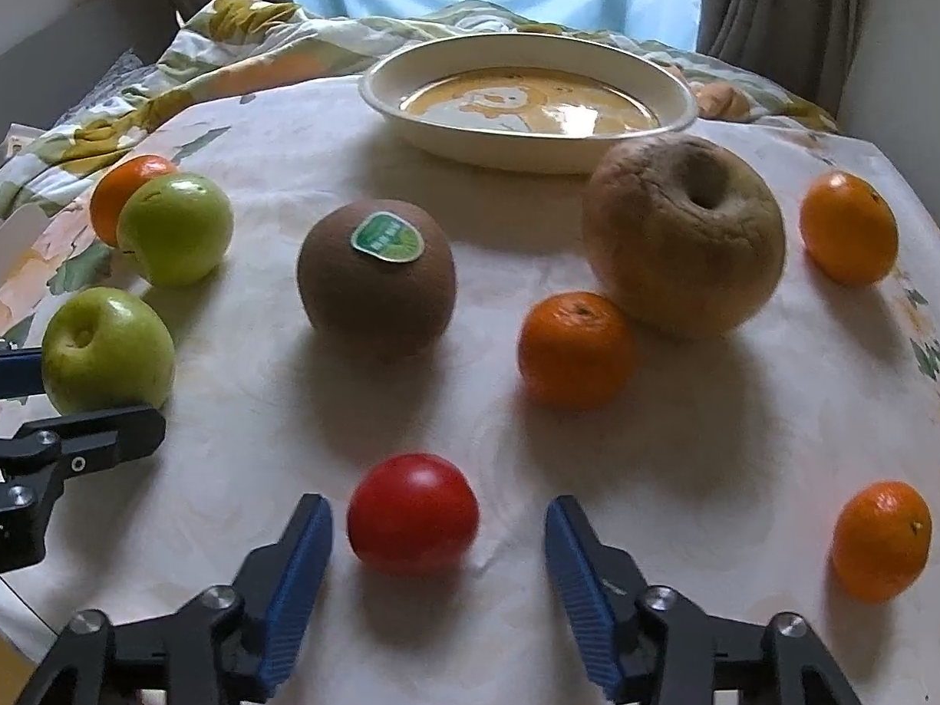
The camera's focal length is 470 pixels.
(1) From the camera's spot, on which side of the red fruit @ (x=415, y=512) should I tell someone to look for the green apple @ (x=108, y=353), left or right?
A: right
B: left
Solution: B: left
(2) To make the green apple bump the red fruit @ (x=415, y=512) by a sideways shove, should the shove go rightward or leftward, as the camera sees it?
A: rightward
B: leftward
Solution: A: rightward
